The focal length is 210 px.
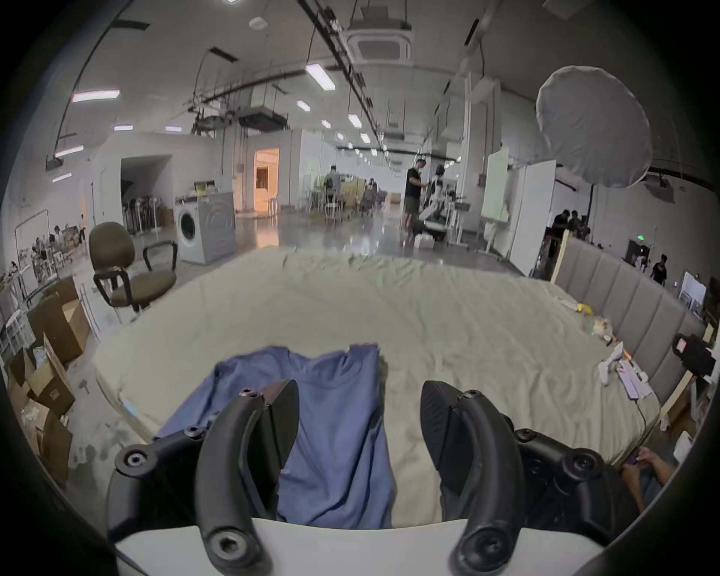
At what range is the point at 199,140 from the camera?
4508mm

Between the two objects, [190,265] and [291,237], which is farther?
[291,237]

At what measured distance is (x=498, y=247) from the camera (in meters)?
3.659

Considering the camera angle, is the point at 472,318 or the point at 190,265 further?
the point at 190,265

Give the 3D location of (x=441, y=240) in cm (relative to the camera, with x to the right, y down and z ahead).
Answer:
(162.7, -96.4, 399.6)

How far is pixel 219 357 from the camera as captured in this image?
40.7 centimetres

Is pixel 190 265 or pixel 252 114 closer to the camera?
pixel 190 265

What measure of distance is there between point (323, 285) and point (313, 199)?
666.1cm

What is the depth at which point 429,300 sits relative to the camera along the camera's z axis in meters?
0.745

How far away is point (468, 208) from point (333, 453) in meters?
4.484

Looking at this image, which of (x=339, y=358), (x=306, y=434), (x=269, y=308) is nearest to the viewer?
(x=306, y=434)

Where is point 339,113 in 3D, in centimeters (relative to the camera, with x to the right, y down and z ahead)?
(-71.8, -608.3, 573.2)

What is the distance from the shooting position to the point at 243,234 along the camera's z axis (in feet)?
12.273

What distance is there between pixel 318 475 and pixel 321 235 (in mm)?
3960

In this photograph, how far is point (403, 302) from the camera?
0.710 m

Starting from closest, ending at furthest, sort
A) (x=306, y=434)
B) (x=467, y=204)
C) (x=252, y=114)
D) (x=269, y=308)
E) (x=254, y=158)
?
(x=306, y=434)
(x=269, y=308)
(x=467, y=204)
(x=252, y=114)
(x=254, y=158)

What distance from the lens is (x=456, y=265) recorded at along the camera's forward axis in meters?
2.814

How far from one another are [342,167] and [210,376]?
7.757 metres

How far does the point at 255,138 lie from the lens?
18.867ft

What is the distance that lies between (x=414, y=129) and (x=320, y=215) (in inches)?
186.10

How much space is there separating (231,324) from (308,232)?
12.573 ft

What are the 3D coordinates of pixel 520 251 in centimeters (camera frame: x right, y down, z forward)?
(254.8, -59.5, 274.5)

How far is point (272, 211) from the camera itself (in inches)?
246.19
